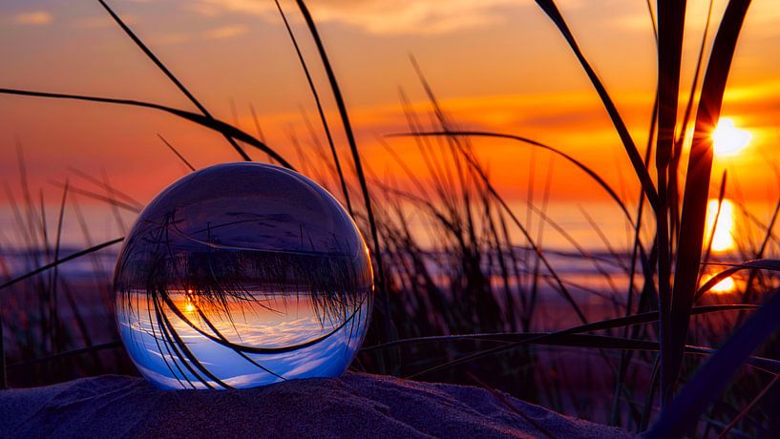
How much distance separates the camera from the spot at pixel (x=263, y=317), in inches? About 14.9 inches
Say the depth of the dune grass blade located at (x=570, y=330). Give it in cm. About 34.0 centimetres
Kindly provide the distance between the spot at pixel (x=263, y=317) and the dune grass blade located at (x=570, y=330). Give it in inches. About 3.9 inches
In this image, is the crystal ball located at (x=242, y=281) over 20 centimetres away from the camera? Yes
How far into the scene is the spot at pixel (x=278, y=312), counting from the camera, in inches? About 15.0 inches
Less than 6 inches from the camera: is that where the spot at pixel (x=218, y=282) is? No
